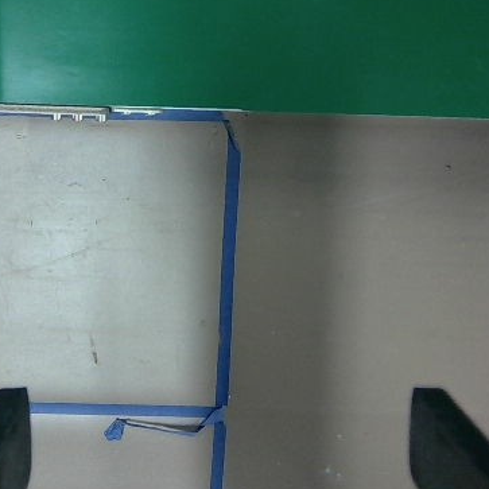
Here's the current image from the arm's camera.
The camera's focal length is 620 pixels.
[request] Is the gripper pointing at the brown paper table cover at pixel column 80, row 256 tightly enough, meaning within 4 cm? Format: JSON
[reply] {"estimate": false}
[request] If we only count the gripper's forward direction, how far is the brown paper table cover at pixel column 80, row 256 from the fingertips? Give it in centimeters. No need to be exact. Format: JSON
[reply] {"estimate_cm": 31}
